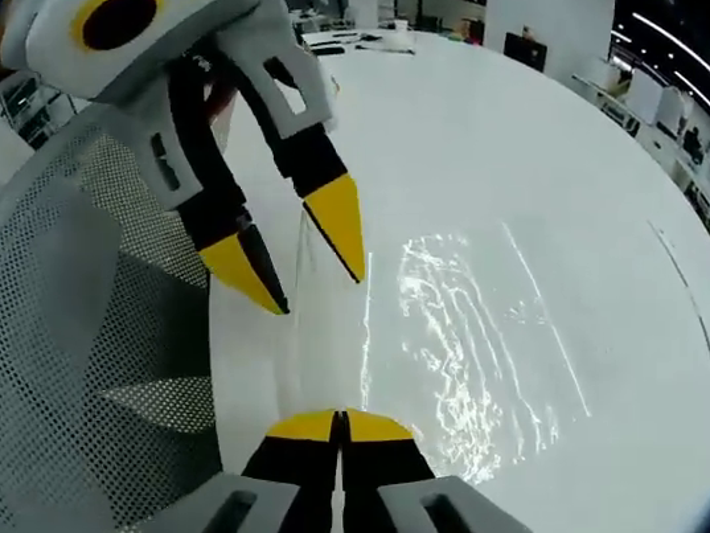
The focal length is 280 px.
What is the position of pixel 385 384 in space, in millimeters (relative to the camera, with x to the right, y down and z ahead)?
(18, 66, 147)

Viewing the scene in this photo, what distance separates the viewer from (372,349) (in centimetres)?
15.9

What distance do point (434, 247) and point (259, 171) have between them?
188 millimetres

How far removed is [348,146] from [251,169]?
0.107 m

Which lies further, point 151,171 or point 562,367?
point 562,367

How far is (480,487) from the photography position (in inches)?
4.23

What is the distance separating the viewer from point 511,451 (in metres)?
0.118

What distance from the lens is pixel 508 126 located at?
34.5 centimetres

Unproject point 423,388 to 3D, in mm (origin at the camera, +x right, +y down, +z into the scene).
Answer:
(40, 68, 145)

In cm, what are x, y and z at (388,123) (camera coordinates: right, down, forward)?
(4.4, -18.2, 32.3)

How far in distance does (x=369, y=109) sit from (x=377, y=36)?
814 millimetres

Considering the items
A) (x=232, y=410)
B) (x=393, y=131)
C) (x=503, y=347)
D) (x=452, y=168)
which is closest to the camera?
(x=232, y=410)

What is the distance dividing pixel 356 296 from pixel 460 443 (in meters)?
0.112

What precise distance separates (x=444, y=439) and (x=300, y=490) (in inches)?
4.28

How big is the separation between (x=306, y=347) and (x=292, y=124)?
0.121 m

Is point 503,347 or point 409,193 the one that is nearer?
point 503,347

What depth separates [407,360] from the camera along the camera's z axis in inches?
6.09

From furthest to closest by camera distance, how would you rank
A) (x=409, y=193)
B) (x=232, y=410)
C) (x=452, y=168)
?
(x=452, y=168) > (x=409, y=193) > (x=232, y=410)

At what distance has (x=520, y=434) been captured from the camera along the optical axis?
0.123 m

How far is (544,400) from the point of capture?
0.133 metres

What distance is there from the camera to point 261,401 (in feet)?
0.458

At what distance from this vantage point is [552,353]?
15.1 centimetres
